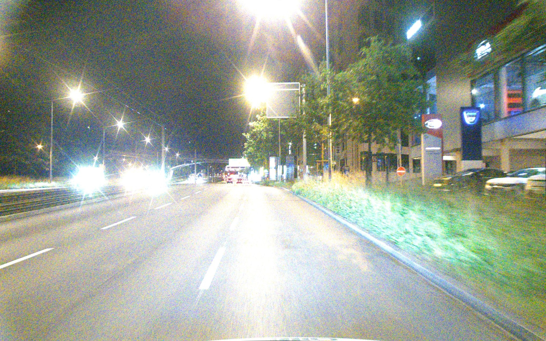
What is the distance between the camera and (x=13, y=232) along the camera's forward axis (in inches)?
421

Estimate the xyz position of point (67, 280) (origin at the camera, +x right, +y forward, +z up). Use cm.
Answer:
(-288, 629, -147)

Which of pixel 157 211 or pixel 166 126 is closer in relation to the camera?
pixel 157 211

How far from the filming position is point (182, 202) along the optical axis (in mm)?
21806

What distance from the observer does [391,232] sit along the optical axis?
9.81 meters

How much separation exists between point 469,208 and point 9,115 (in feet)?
238

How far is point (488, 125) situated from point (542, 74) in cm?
2114

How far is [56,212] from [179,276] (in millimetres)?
10850

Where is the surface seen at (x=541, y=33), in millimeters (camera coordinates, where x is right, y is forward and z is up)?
(3541, 6150, 1714)

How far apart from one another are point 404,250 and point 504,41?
3660 millimetres

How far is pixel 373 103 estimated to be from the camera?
49.6 feet

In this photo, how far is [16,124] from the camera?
206 feet

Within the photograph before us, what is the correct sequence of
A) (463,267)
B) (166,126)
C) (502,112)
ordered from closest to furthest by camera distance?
(463,267), (502,112), (166,126)

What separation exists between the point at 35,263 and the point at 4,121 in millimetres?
55571

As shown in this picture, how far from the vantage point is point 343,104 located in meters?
17.3

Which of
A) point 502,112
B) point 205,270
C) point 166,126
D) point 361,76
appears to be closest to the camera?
point 205,270

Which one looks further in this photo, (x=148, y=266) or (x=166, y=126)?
(x=166, y=126)

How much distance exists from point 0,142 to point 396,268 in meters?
68.2

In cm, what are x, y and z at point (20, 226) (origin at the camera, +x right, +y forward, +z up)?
(-656, 1171, -143)

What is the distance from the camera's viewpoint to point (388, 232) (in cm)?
989

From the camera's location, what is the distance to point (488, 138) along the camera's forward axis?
27.2 meters

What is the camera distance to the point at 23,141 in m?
64.8

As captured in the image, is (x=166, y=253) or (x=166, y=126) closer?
(x=166, y=253)
